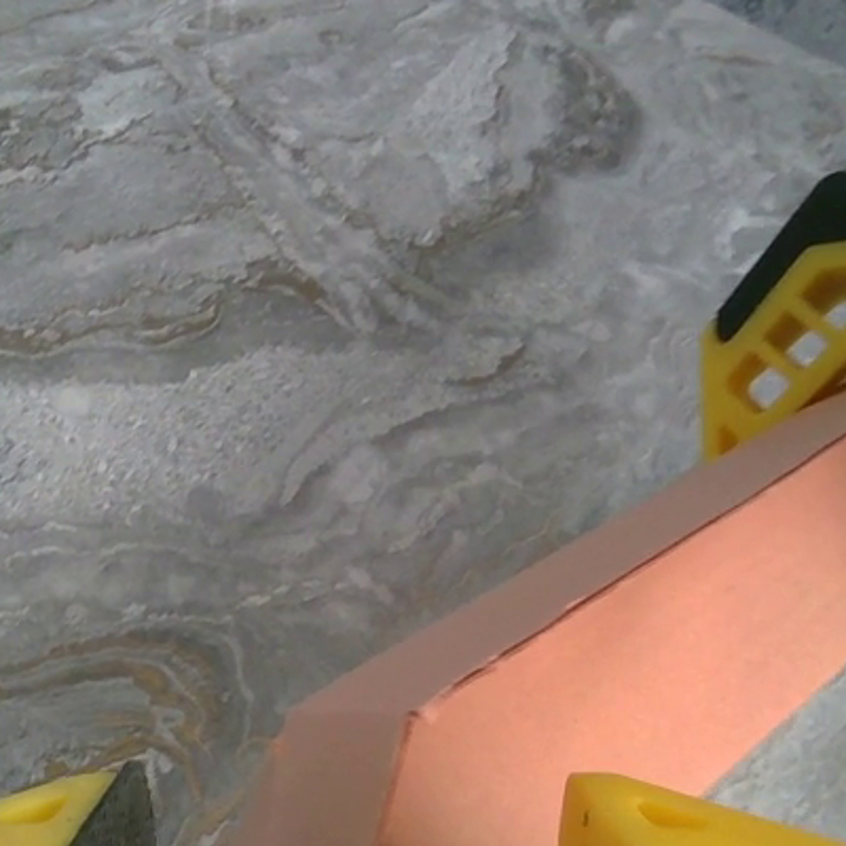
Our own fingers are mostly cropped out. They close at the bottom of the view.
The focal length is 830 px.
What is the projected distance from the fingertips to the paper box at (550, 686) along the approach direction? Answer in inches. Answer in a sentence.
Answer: The remaining forward travel before the fingers are even with the paper box at (550, 686) is 1.1 inches.
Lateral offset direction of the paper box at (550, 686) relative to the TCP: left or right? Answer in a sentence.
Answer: Relative to my fingers, the paper box at (550, 686) is on my right.
